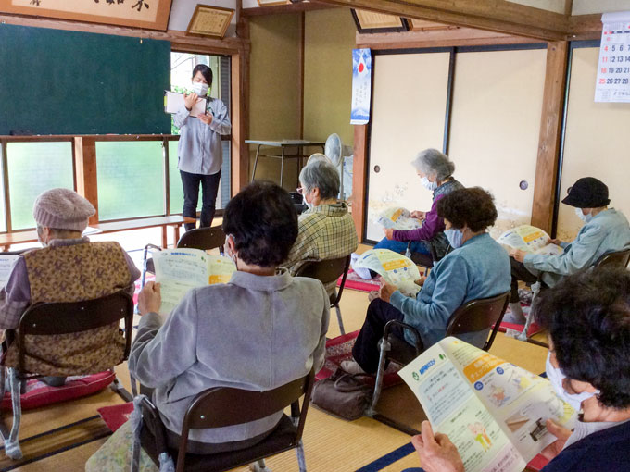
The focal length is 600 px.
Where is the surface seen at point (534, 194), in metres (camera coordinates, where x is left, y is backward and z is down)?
(-1.83, -5.03, -0.34)

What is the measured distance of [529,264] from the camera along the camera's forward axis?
3.92 m

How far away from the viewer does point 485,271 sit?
2523 millimetres

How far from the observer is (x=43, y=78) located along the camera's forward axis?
5488 millimetres

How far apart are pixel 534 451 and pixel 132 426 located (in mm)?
1176

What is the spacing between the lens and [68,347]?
2.43 metres

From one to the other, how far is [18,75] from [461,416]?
17.2 feet

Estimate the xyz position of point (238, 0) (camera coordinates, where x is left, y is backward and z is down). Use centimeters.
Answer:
(87, -684, -268)

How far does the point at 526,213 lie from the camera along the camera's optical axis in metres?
5.12

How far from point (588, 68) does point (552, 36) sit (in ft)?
1.27

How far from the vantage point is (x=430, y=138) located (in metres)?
5.69

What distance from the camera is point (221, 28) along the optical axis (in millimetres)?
6656

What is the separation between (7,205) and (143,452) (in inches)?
179

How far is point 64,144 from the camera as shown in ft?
19.7

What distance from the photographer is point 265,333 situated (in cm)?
161

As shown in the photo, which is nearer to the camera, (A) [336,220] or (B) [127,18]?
(A) [336,220]

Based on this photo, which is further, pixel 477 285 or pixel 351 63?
pixel 351 63

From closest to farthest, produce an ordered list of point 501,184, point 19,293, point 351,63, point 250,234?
point 250,234 → point 19,293 → point 501,184 → point 351,63

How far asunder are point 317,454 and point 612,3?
3914mm

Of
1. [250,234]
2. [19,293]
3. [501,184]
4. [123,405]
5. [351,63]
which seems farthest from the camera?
[351,63]

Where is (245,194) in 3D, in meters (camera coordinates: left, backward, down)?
(0.19, -1.68, -0.12)

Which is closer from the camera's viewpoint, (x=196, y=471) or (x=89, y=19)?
(x=196, y=471)

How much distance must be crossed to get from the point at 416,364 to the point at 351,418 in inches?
56.5
